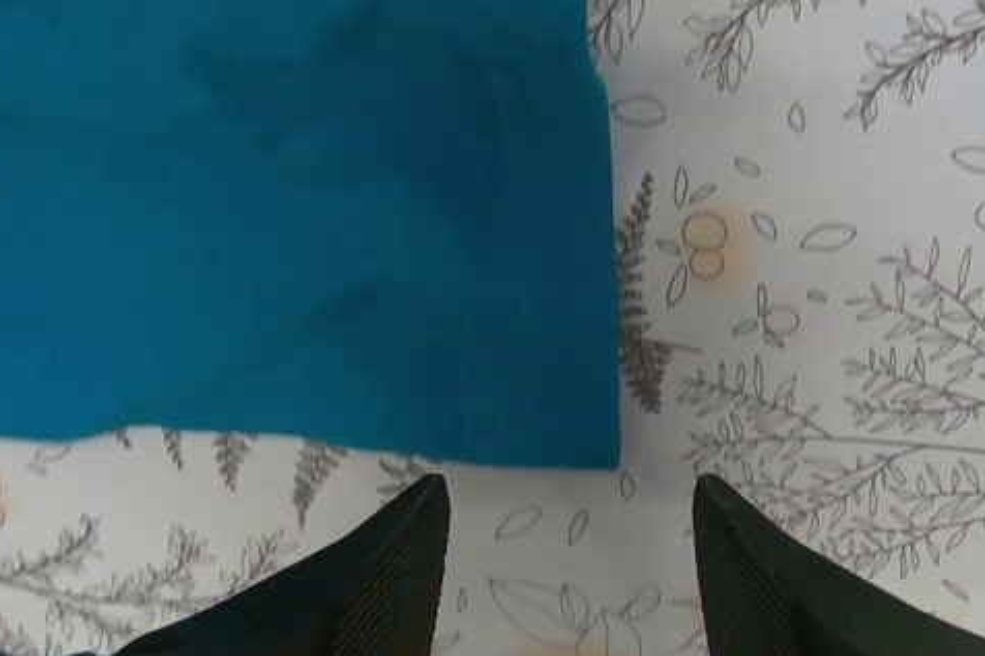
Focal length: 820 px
1. Fingertips to the teal cloth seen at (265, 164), what's the distance (cm)? Number only.
9.0
